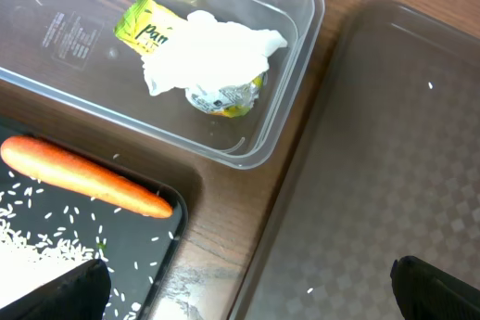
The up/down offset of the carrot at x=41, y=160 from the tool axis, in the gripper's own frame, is 0.024 m down.
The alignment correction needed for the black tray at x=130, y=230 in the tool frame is 0.104 m to the left and 0.089 m down.
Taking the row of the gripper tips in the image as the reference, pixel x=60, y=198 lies above it.
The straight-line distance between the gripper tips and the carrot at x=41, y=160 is 0.213 m.
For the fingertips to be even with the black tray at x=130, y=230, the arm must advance 0.136 m.
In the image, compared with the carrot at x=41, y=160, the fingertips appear lower.
